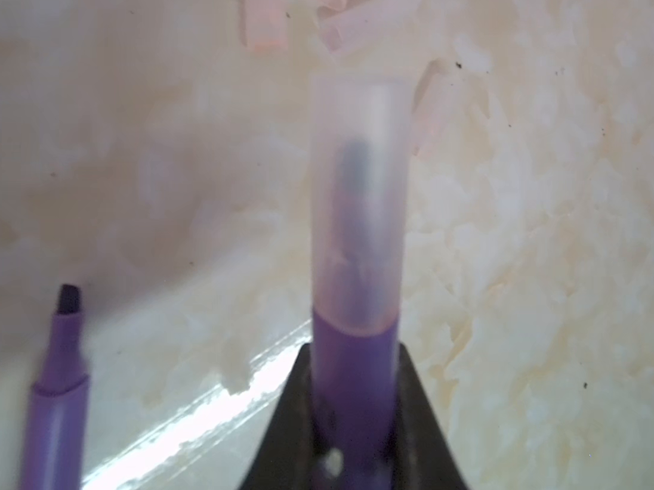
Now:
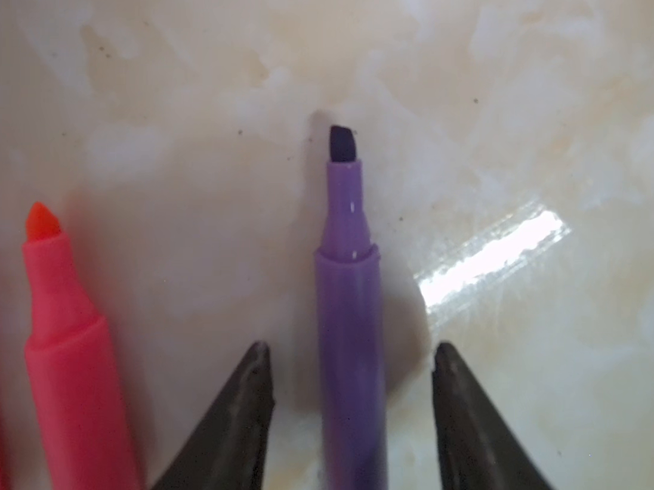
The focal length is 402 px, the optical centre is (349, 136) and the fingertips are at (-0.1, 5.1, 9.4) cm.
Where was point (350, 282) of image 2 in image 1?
[55, 411]
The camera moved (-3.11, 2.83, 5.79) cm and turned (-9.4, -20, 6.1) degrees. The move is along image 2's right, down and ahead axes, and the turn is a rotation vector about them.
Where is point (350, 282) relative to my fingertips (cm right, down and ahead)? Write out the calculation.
Same point in image 1: (55, 411)
Lens distortion: small
With the camera's turn undone = (55, 411) rotated by (9.4, 20, -6.1) degrees = (267, 308)
Parallax in x = 267 - 350 = -83 px
Pixels from centre = 267 - 349 = -82 px
Depth = (focal length × move right - pixels from centre × move ahead) / parallax = (402 × (-3.11) - (-82) × 5.79) / (-83) = (-1250.22 - (-474.78)) / (-83) = -775.44 / (-83) = 9.3 cm
Right of the camera ≈ 0.0 cm
Down from the camera ≈ 3.2 cm
Offset = (right, down, depth) - fingertips = (0.0, 3.2, 9.3) - (-0.1, 5.1, 9.4) = (0.1, -1.9, -0.1) cm
Between the fingers? maybe
